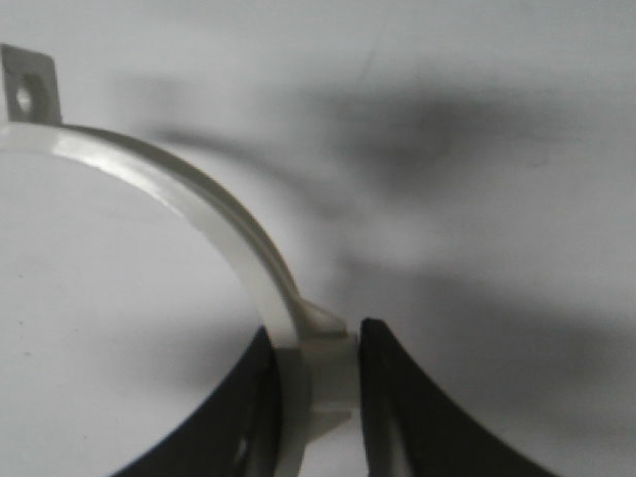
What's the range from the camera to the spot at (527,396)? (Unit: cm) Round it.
about 18 centimeters
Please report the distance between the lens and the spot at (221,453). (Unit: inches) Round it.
about 3 inches
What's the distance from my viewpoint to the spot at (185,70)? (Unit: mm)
about 156 millimeters
